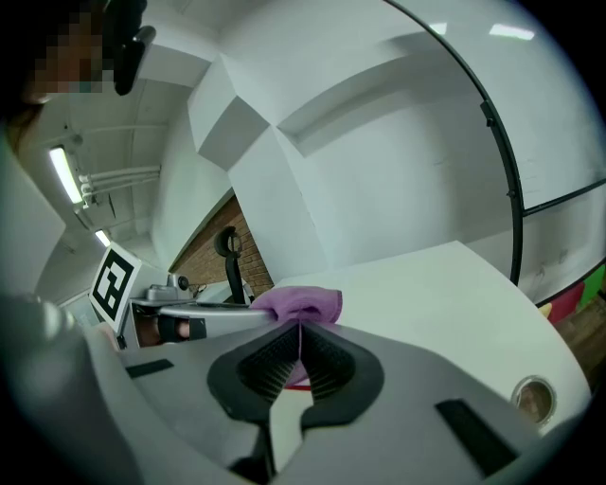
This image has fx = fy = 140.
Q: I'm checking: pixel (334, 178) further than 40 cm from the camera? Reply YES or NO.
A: YES.
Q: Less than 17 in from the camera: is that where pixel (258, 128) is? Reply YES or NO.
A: NO.
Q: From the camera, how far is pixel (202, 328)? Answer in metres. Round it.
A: 0.09
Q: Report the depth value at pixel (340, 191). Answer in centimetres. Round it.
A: 66
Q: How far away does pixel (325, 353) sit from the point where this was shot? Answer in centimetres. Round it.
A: 8
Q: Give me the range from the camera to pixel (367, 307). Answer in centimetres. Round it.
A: 31
